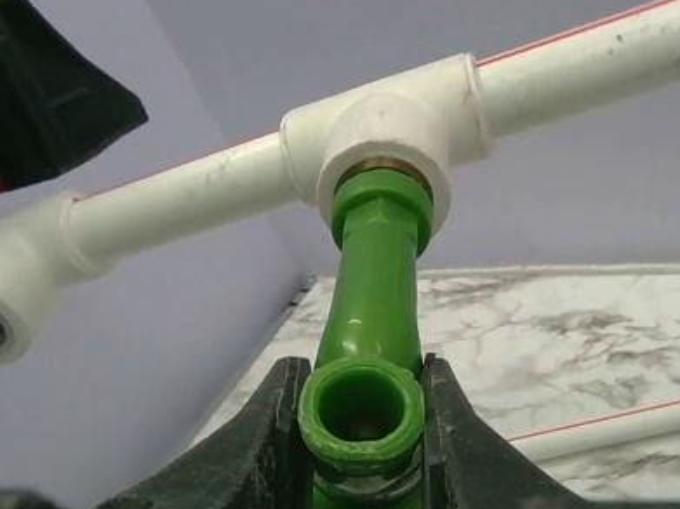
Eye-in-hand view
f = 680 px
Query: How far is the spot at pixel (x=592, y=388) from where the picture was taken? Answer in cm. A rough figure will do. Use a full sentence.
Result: The camera is separated from the spot at pixel (x=592, y=388) by 59 cm.
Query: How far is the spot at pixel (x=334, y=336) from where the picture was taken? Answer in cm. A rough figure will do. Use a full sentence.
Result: The camera is separated from the spot at pixel (x=334, y=336) by 13 cm.
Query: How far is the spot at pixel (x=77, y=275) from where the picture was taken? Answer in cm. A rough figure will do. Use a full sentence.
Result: The camera is separated from the spot at pixel (x=77, y=275) by 25 cm.
